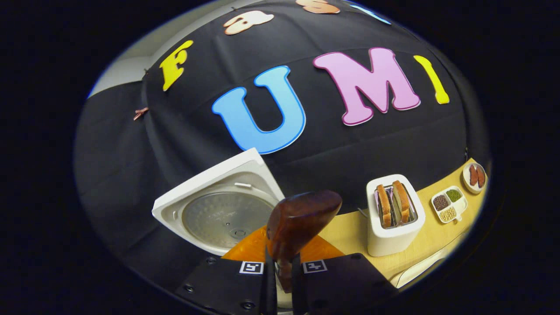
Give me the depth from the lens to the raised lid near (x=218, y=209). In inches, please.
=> It's roughly 8.3 inches from the lens.
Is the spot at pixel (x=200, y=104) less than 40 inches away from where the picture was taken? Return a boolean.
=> True
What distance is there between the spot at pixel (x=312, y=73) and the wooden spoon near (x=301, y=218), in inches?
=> 19.0 inches
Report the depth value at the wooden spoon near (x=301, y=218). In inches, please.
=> About 2.3 inches from the camera.
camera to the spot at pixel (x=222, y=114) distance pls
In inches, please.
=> That's 18.2 inches.
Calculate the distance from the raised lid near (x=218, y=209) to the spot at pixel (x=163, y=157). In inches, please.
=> About 20.4 inches.
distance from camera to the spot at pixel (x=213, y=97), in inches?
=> 17.4 inches or so.
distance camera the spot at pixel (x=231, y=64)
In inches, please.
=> Looks like 15.5 inches.
